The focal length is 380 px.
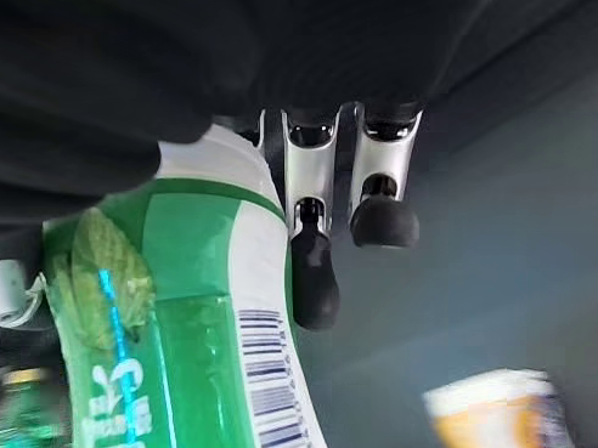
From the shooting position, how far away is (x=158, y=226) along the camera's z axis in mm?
79

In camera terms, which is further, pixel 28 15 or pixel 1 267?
pixel 1 267

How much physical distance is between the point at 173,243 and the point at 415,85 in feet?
0.188

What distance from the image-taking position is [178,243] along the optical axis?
0.079 m

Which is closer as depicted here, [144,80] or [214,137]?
[144,80]

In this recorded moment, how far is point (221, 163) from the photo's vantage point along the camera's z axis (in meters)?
0.096

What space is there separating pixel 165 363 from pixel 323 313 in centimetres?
5.8

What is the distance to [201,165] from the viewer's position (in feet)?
0.301

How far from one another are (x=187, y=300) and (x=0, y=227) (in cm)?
3.5

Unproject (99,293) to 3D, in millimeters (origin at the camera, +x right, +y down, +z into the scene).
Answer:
(-40, 14, 75)

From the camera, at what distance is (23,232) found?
7.2 cm

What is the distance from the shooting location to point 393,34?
0.068 metres

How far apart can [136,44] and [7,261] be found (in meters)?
0.055

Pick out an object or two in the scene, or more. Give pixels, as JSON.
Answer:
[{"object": "green container", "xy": [209, 419]}]

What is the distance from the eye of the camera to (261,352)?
8.3 cm

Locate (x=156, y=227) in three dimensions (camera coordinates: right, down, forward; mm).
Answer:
(-30, 1, 79)

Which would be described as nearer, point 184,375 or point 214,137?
point 184,375

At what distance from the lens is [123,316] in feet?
0.243
